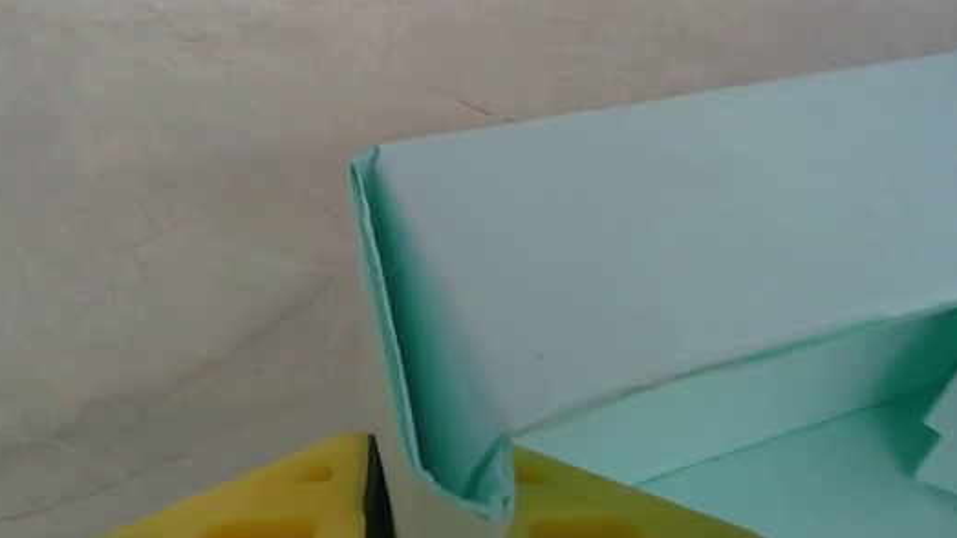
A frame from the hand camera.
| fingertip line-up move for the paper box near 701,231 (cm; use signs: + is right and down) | (+3, -4) |
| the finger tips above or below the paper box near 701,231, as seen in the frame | below |
